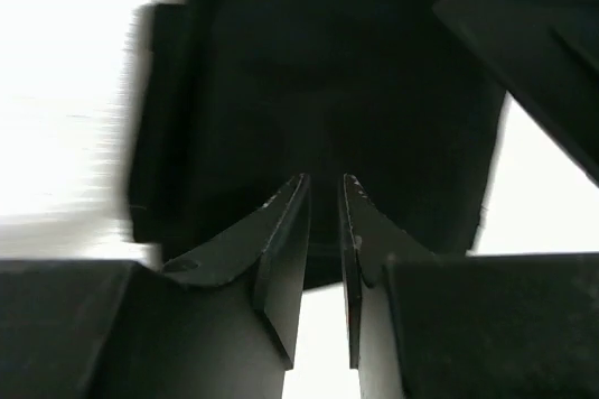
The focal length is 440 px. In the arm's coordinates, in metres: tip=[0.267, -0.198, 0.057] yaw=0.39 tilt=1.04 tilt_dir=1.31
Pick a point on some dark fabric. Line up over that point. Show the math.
Dark fabric: at (321, 50)
Where the gripper would land: (267, 172)
Error right in the picture: about 0.024 m
Error up in the picture: about 0.047 m
Picture right, in the arm's axes = (cos(yaw), sin(yaw)) = (cos(0.39), sin(0.39)) = (0.925, 0.380)
Picture up, in the arm's axes = (-sin(yaw), cos(yaw)) = (-0.380, 0.925)
Move = error right * picture right + error up * picture up = 0.024 * (0.925, 0.380) + 0.047 * (-0.380, 0.925) = (0.004, 0.053) m
New position = tip + move = (0.267, -0.198) + (0.004, 0.053) = (0.271, -0.145) m
Length of the move = sqrt(0.004^2 + 0.053^2) = 0.053 m
Lined up before moving (within 0.02 m)? 0.053 >= 0.02, so no
